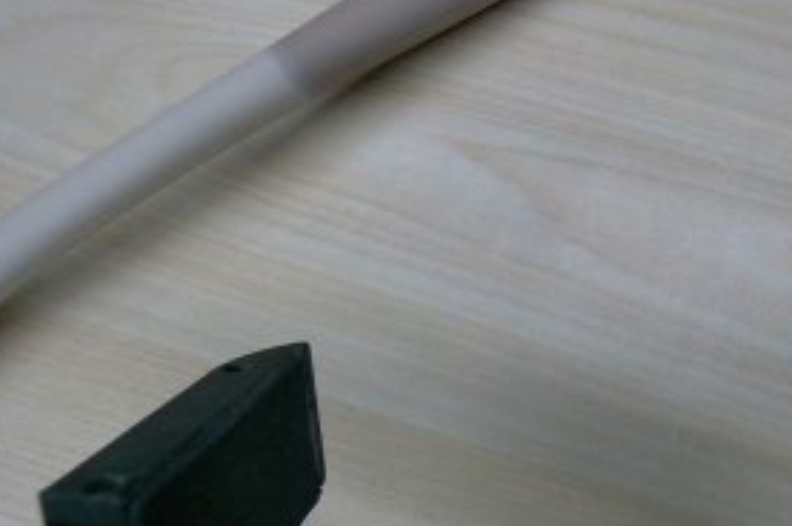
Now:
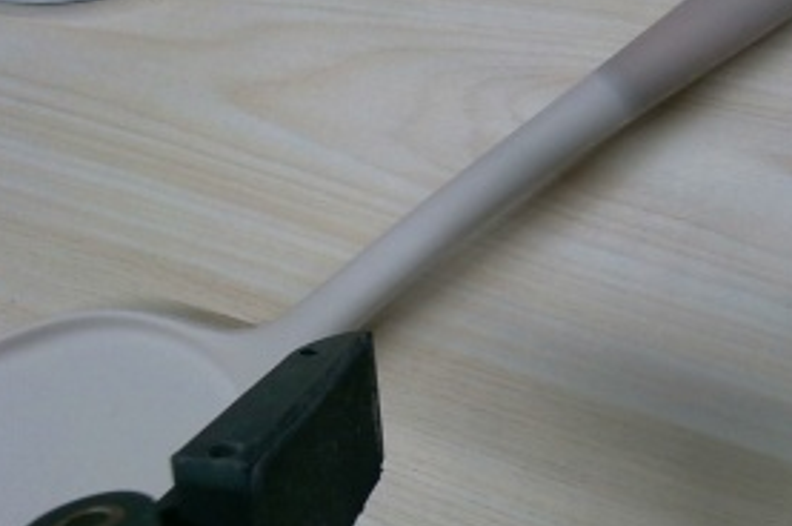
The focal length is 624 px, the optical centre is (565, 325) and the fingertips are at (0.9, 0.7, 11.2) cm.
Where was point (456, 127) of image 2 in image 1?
[143, 101]
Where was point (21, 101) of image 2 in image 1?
out of view
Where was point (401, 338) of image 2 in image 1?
[61, 319]
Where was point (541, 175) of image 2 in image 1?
[214, 149]
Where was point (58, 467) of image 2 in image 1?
out of view
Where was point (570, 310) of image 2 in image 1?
[249, 290]
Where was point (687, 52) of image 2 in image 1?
[364, 36]
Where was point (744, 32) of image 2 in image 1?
[425, 21]
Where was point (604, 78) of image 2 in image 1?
[277, 55]
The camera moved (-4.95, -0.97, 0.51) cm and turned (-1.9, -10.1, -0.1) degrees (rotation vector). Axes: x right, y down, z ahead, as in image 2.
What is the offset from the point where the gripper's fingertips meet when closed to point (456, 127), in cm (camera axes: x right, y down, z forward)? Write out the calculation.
In image 1: (143, 101)
Lens distortion: small
With the camera's turn undone = (143, 101) rotated by (1.9, 10.1, 0.1) degrees = (284, 99)
Parallax in x = 284 - 456 = -172 px
Pixels from centre = 284 - 565 = -281 px
Depth = (focal length * move right - pixels from centre * move ahead) / parallax = (624 * (-4.95) - (-281) * 0.51) / (-172) = (-3088.8 - (-143.31)) / (-172) = -2945.49 / (-172) = 17.1 cm
Right of the camera = (x - centre x) * depth / focal length = (456 - 565) * 17.1 / 624 = -3.0 cm
Down from the camera = (y - centre y) * depth / focal length = (127 - 325) * 17.1 / 624 = -5.4 cm
From the fingertips = (right, down, depth) - fingertips = (-3.0, -5.4, 17.1) - (0.9, 0.7, 11.2) = (-3.9, -6.1, 5.9) cm
Between the fingers? no
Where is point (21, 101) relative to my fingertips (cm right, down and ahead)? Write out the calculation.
In image 1: out of view, so can't triangulate
Estimated depth ~ 20.2 cm
Right of the camera ~ -17.8 cm
Down from the camera ~ -7.3 cm
From the fingertips = (right, down, depth) - fingertips = (-17.8, -7.3, 20.2) - (0.9, 0.7, 11.2) = (-18.7, -8.0, 9.0) cm
Between the fingers? no
